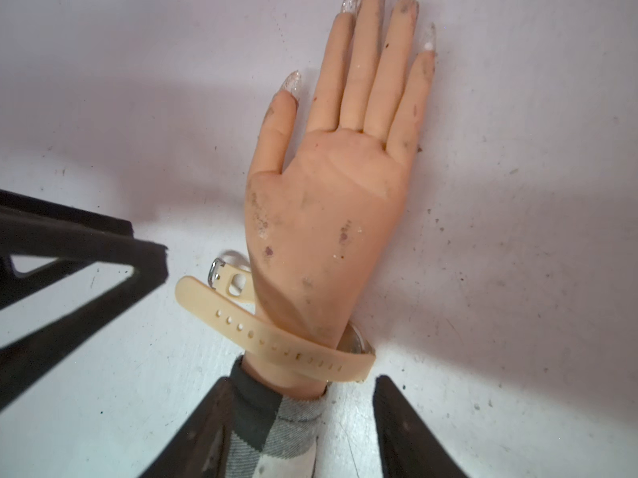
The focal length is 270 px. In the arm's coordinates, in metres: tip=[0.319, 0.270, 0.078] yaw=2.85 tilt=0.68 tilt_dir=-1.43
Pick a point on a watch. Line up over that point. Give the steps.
Watch: at (270, 339)
Spot straight below the gripper: (328, 371)
Gap right in the picture ≈ -0.024 m
Gap up in the picture ≈ 0.013 m
Picture right, in the arm's axes = (cos(yaw), sin(yaw)) = (cos(2.85), sin(2.85)) = (-0.958, 0.287)
Picture up, in the arm's axes = (-sin(yaw), cos(yaw)) = (-0.287, -0.958)
Move = gap right × picture right + gap up × picture up = -0.024 × (-0.958, 0.287) + 0.013 × (-0.287, -0.958) = (0.019, -0.019) m
Target = tip + move = (0.319, 0.270) + (0.019, -0.019) = (0.338, 0.251) m
Distance to move = √(0.019² + (-0.019)²) = 0.027 m
Already lined up (within 0.02 m)? 0.027 ≥ 0.02, so no
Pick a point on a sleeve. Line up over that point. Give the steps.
Sleeve: at (270, 431)
Spot straight below the gripper: (328, 371)
Gap right in the picture ≈ -0.030 m
Gap up in the picture ≈ -0.029 m
Picture right, in the arm's axes = (cos(yaw), sin(yaw)) = (cos(2.85), sin(2.85)) = (-0.958, 0.287)
Picture up, in the arm's axes = (-sin(yaw), cos(yaw)) = (-0.287, -0.958)
Move = gap right × picture right + gap up × picture up = -0.030 × (-0.958, 0.287) + (-0.029) × (-0.287, -0.958) = (0.037, 0.019) m
Target = tip + move = (0.319, 0.270) + (0.037, 0.019) = (0.356, 0.289) m
Distance to move = √(0.037² + 0.019²) = 0.042 m
Already lined up (within 0.02 m)? 0.042 ≥ 0.02, so no
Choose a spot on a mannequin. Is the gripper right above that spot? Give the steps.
Mannequin: at (323, 207)
Spot straight below the gripper: (328, 371)
Gap right in the picture ≈ -0.003 m
Gap up in the picture ≈ 0.069 m
Picture right, in the arm's axes = (cos(yaw), sin(yaw)) = (cos(2.85), sin(2.85)) = (-0.958, 0.287)
Picture up, in the arm's axes = (-sin(yaw), cos(yaw)) = (-0.287, -0.958)
Move = gap right × picture right + gap up × picture up = -0.003 × (-0.958, 0.287) + 0.069 × (-0.287, -0.958) = (-0.017, -0.067) m
Target = tip + move = (0.319, 0.270) + (-0.017, -0.067) = (0.302, 0.203) m
Distance to move = √((-0.017)² + (-0.067)²) = 0.069 m
Lined up (within 0.02 m)? 0.069 ≥ 0.02, so no
